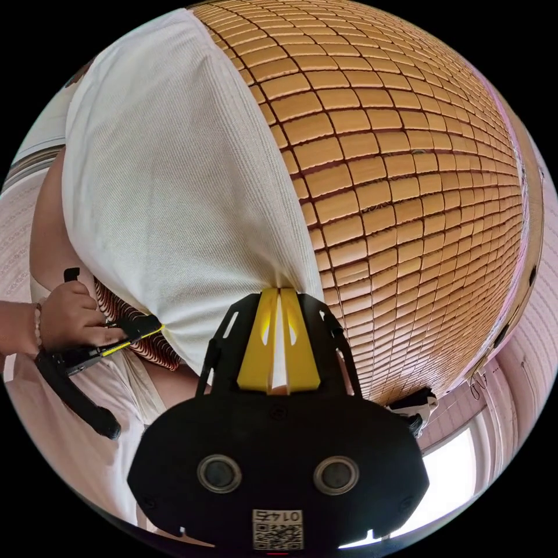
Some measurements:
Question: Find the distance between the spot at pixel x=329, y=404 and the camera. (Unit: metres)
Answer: 0.046 metres.

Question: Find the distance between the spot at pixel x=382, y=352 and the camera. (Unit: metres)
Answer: 0.246 metres.

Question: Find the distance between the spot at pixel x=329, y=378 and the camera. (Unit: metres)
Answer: 0.060 metres.

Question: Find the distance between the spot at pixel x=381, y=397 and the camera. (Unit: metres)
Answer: 0.363 metres.

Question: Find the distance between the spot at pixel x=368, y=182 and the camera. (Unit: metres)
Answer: 0.121 metres.

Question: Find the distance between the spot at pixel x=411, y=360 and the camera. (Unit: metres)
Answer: 0.271 metres.

